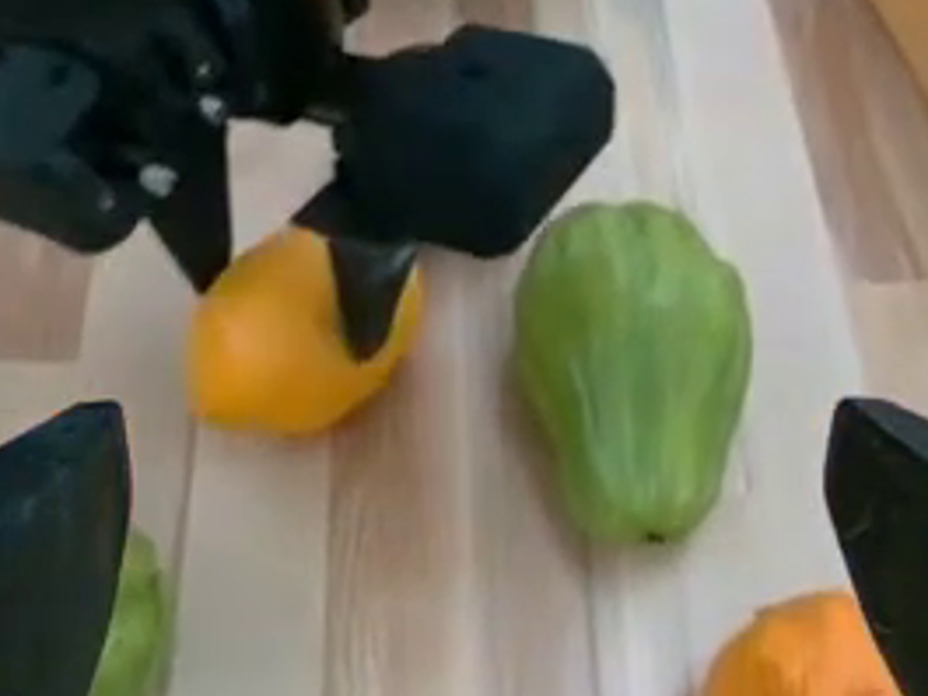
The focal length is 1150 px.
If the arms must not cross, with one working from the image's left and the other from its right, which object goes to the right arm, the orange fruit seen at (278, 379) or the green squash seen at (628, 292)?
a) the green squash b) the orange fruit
a) the green squash

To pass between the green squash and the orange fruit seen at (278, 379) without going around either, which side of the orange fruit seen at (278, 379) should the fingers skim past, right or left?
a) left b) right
b) right

